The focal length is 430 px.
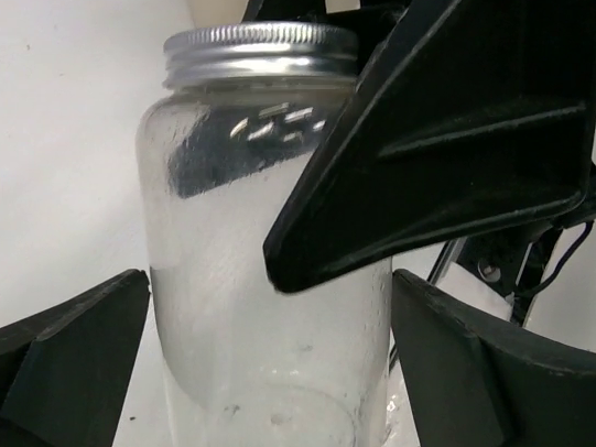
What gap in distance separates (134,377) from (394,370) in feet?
0.777

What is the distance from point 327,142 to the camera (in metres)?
0.093

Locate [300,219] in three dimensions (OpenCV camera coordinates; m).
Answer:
(0.000, -0.001, 0.091)

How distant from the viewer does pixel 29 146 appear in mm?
411

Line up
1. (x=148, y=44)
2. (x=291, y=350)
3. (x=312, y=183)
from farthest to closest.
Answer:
(x=148, y=44)
(x=291, y=350)
(x=312, y=183)

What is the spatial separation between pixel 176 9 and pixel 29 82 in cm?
22.2

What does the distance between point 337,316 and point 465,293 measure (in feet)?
1.310

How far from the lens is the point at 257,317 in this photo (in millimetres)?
121

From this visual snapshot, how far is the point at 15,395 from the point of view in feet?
0.246

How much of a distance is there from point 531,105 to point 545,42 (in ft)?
0.046

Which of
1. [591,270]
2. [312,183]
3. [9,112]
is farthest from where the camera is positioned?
[591,270]

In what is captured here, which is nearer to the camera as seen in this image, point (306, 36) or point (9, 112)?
point (306, 36)

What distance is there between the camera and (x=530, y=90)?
0.105 meters

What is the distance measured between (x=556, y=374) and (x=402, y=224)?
0.050 meters

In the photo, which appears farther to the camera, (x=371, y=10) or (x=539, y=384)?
(x=371, y=10)

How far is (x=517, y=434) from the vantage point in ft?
0.226

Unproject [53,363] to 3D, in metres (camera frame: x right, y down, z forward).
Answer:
(-0.051, 0.029, 0.087)

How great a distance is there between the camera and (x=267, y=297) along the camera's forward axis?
0.393 feet

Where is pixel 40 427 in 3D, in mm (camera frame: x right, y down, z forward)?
(-51, 40, 82)

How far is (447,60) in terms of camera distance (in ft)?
0.303

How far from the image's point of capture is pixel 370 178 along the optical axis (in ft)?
0.311

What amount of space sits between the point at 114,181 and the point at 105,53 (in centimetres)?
17.9

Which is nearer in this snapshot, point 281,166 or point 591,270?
point 281,166
